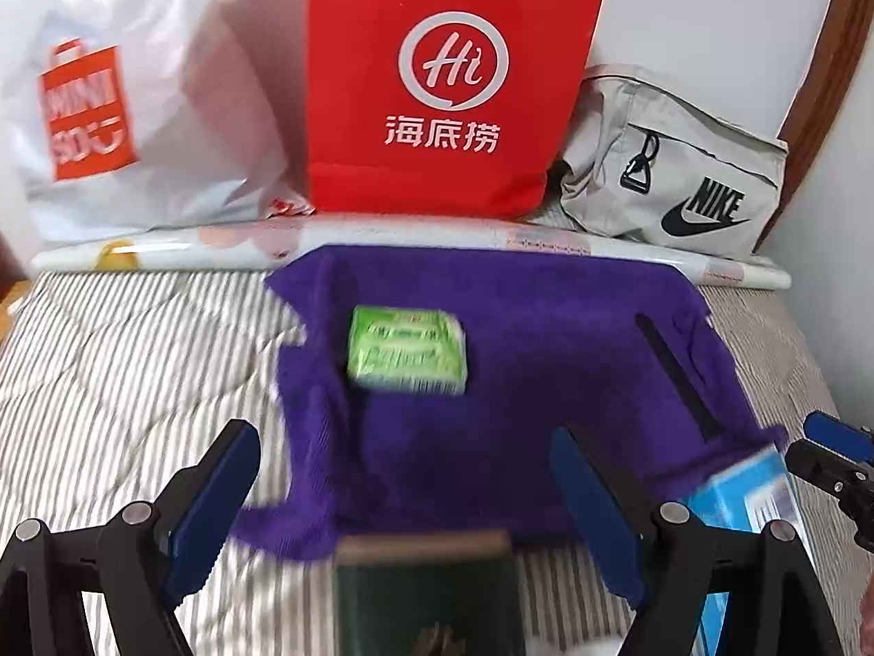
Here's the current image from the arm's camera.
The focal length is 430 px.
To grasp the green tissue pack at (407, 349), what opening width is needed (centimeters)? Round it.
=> 7 cm.
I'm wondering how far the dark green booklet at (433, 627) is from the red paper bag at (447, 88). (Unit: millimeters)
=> 344 mm.
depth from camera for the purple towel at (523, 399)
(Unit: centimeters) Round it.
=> 28 cm.
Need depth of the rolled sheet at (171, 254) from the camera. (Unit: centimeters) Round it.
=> 30 cm.
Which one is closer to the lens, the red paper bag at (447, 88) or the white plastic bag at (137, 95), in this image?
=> The white plastic bag.
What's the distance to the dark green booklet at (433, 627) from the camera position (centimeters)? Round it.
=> 14 cm.
